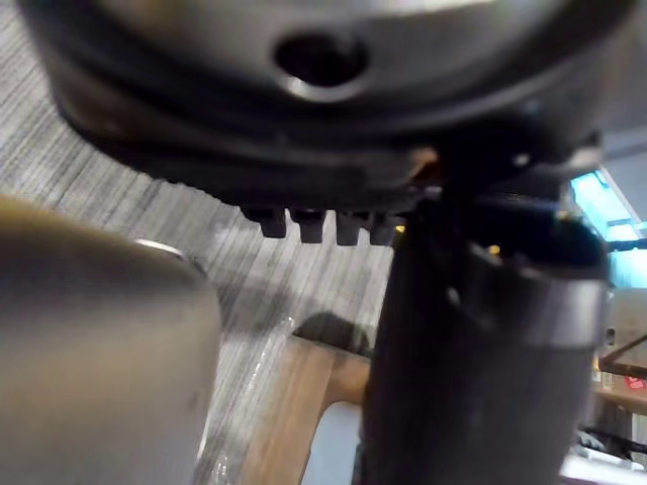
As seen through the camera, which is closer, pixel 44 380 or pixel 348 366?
pixel 44 380

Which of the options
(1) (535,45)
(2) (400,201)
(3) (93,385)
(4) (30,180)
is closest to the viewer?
(1) (535,45)

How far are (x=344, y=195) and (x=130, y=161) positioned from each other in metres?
0.043

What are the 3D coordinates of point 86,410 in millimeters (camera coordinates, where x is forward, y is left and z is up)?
(85, 71, -42)

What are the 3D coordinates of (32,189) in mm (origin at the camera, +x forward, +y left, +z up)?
(526, 539, 127)

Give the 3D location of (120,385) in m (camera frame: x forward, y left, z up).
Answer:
(0.096, 0.069, -0.040)

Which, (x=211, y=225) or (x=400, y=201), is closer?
(x=400, y=201)

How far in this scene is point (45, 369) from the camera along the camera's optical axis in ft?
0.252

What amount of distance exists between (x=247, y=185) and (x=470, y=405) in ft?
0.189

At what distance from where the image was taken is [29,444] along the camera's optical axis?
0.071 metres

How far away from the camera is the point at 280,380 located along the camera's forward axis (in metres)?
0.742

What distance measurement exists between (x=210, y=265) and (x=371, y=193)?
2.186 ft

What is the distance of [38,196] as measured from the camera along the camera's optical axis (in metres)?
0.530

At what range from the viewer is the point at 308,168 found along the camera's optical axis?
54 millimetres

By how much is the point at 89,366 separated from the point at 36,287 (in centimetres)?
2.6

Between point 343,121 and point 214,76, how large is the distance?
0.020 m

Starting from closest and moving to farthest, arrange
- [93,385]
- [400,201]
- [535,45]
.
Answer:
[535,45]
[400,201]
[93,385]

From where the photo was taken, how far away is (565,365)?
0.043 meters

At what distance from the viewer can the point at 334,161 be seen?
0.052 meters

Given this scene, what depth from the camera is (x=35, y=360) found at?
7.5cm

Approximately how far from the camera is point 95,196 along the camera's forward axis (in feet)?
1.869

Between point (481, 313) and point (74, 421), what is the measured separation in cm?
10.7

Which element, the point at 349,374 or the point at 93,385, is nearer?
the point at 93,385
